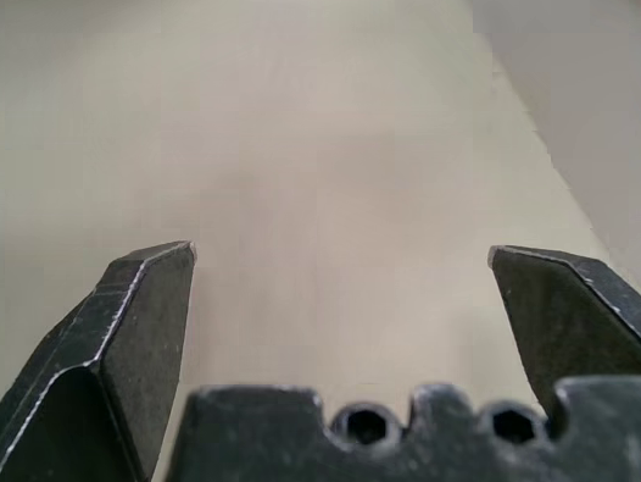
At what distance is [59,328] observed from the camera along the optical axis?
0.206 ft

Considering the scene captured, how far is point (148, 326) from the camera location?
0.072m

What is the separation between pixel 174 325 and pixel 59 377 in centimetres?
3.2

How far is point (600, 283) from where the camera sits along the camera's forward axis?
0.072 m

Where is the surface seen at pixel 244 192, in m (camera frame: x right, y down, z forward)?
(-0.021, -0.013, 0.130)

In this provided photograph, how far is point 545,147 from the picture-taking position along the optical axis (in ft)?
0.667

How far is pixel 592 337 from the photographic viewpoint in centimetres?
7.0

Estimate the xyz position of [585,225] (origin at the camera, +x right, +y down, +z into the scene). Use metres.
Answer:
(0.106, -0.006, 0.194)

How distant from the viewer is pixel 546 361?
8.2 cm

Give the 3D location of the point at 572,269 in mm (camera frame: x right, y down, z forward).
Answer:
(39, 4, 75)

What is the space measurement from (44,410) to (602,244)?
0.201m

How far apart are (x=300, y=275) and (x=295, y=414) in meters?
0.072

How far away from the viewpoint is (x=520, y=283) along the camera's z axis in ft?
0.298

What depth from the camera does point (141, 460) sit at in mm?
67

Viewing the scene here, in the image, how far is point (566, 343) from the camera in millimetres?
76
